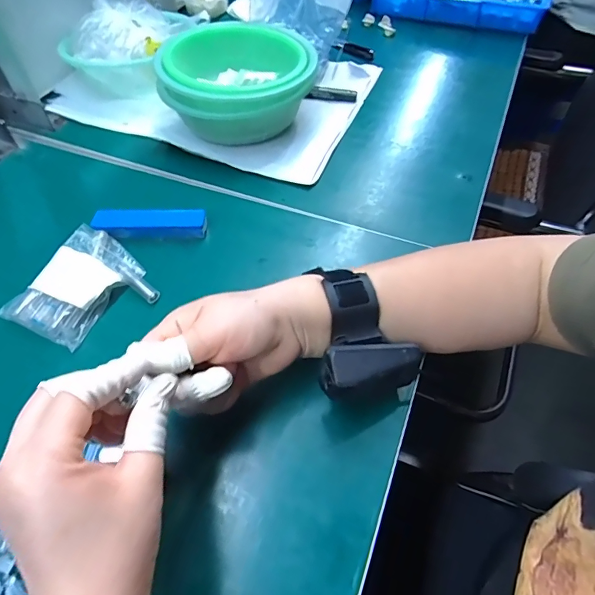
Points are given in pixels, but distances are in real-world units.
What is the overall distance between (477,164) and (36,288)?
48.4cm

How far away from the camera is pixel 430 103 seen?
57.3 cm

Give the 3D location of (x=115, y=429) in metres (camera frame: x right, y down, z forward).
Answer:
(-0.099, 0.071, 0.230)

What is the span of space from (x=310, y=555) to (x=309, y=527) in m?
0.01

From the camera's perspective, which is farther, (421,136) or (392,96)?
(392,96)

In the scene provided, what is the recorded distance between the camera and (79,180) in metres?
0.49

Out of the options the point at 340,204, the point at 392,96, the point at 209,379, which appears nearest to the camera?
the point at 209,379

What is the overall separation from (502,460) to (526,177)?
67.5 centimetres

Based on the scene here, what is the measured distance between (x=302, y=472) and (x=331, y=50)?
643 millimetres

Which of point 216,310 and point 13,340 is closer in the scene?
point 216,310

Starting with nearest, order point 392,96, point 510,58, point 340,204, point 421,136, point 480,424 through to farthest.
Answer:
point 340,204 < point 421,136 < point 392,96 < point 510,58 < point 480,424

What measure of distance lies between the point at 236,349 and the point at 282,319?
3.8cm

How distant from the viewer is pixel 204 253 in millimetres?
417

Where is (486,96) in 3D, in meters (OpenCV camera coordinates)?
(0.267, -0.285, 0.598)

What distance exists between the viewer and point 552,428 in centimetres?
104.5

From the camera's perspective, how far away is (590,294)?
279 mm

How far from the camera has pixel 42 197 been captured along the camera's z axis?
470 mm

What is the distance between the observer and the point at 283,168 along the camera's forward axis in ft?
1.63

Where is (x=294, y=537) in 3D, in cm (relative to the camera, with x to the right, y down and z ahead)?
(-0.2, 14.9, 26.9)

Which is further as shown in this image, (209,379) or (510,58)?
(510,58)

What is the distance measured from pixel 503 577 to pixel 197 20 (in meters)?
0.74

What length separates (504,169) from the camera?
0.96 m

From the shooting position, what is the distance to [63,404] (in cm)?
19.0
